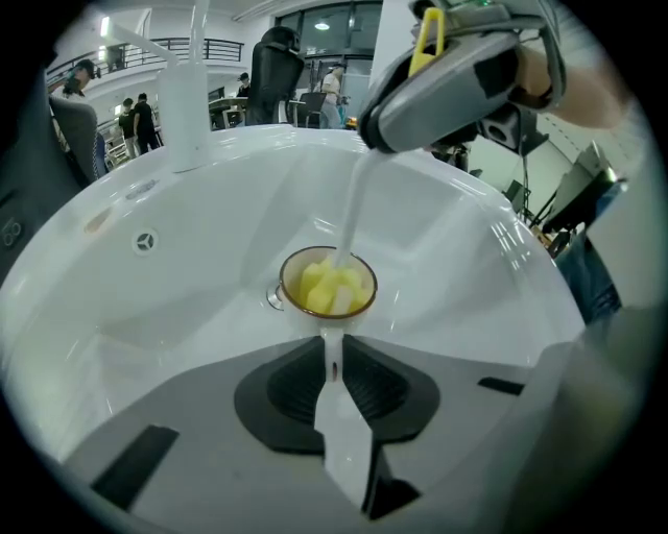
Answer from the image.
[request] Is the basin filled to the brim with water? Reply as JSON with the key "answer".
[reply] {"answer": "no"}
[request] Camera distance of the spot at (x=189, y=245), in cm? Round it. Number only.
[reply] 14
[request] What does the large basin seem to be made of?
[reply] Glossy white ceramic
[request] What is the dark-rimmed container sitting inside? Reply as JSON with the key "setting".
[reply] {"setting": "a white wash basin"}
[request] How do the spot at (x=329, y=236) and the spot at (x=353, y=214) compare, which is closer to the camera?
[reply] spot at (x=353, y=214)
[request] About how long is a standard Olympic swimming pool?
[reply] An Olympic swimming pool is 50 metres long.
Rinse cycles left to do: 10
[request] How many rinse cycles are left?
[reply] 10 rinse cycles
